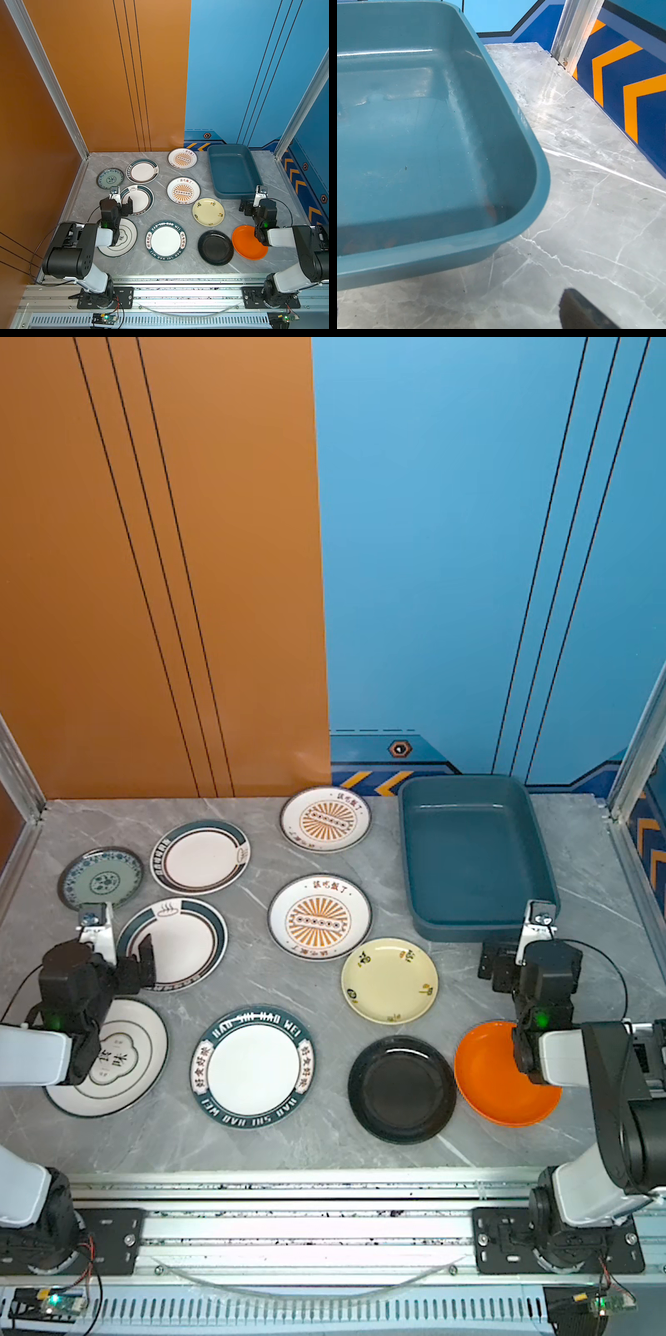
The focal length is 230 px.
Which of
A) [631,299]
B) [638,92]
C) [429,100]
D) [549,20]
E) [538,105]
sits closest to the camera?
[631,299]

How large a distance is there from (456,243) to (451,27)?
12.05 inches

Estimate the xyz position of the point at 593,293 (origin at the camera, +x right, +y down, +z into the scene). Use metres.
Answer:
(0.062, 0.085, 0.179)

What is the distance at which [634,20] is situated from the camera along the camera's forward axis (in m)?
0.369

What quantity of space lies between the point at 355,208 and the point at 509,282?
13.3cm

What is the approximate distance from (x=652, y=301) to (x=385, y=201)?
20.6cm

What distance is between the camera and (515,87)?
0.340m

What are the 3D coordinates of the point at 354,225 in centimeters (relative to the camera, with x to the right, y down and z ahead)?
(-11.6, 4.5, 16.0)

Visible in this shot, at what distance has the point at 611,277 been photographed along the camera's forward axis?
0.624 ft

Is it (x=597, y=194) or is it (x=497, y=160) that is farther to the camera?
(x=597, y=194)

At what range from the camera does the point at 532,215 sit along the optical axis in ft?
0.398

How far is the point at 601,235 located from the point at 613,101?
0.863 feet

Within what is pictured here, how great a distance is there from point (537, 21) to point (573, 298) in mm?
455

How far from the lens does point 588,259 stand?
7.68 inches

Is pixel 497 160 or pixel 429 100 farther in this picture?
pixel 429 100

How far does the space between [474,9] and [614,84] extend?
24.9 cm

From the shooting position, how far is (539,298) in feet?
0.549

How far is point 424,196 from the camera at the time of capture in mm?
190

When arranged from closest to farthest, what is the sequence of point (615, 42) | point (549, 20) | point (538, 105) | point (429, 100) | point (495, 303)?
point (495, 303)
point (429, 100)
point (538, 105)
point (615, 42)
point (549, 20)

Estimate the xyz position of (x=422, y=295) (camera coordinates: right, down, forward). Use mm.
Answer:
(-54, 84, 147)

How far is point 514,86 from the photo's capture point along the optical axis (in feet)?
1.125

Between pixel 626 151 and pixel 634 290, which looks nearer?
pixel 634 290

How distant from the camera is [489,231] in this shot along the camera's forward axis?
4.30 inches
